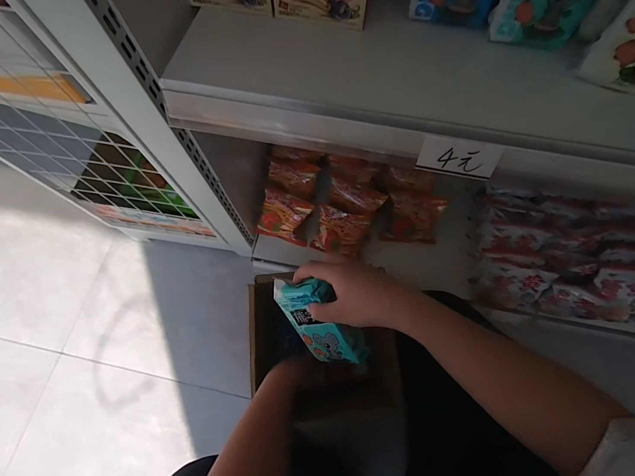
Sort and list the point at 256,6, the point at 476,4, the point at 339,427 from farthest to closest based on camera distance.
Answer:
the point at 339,427
the point at 256,6
the point at 476,4

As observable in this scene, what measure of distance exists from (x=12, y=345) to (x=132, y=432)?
16.37 inches

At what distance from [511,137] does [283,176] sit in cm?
55.7

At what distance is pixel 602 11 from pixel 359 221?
0.482 metres

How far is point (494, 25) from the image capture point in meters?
0.328

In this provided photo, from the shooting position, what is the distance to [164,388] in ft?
2.609

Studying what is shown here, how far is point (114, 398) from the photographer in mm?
793

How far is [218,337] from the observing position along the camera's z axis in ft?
2.785

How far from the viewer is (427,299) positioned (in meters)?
0.357

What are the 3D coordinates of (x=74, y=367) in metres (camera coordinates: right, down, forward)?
(-0.661, 0.352, 0.825)

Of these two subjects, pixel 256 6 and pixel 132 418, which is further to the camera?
pixel 132 418

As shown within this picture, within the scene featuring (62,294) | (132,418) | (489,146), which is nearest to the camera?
(489,146)

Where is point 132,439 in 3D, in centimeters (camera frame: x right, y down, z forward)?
(-46.5, 50.9, 76.5)

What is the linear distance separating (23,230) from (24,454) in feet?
2.059

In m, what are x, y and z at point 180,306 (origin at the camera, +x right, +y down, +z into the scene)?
(-0.393, 0.197, 0.868)

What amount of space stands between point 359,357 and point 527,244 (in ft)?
1.682

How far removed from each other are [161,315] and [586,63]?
99.3 cm

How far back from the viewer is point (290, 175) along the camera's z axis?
766 mm

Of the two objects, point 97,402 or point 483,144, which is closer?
point 483,144

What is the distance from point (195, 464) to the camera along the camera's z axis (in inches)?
16.98

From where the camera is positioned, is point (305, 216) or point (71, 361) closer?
point (305, 216)

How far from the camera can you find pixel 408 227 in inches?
28.87

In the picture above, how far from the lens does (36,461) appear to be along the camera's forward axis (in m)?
0.754
